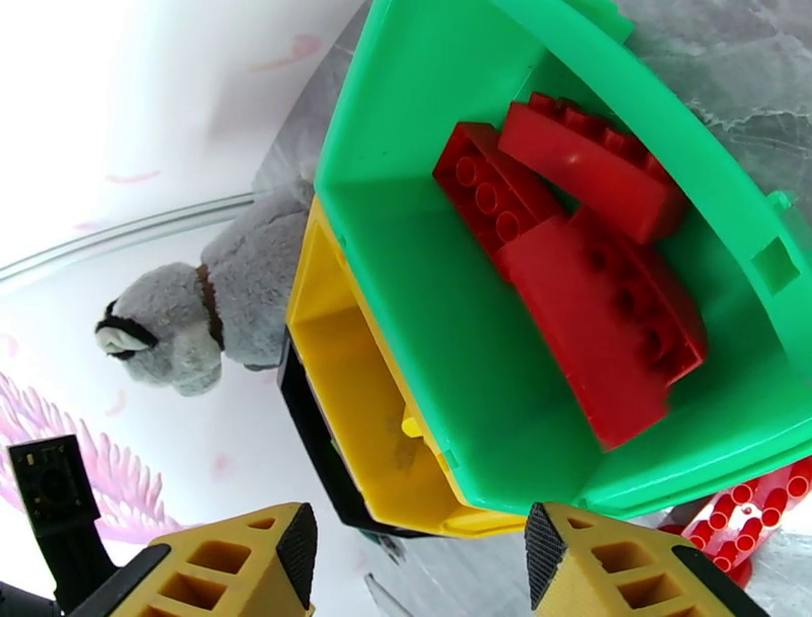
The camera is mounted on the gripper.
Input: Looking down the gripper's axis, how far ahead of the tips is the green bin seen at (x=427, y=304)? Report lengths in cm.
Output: Roughly 8.1 centimetres ahead of the tips.
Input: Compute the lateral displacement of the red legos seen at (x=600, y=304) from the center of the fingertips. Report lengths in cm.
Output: Close to 5.1 centimetres right.
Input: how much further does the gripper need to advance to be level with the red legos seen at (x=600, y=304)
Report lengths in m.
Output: Around 0.049 metres forward.
